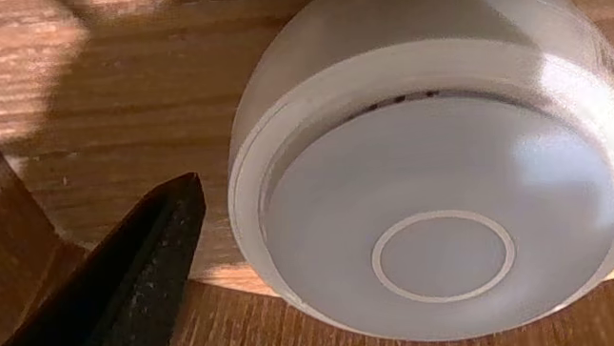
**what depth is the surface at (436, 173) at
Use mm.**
100 mm

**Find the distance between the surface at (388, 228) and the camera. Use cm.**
10.8 cm

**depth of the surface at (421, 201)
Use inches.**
4.1 in

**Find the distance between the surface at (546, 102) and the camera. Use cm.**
9.4 cm

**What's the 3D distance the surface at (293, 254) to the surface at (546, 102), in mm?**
53 mm

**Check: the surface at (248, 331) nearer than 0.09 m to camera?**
No

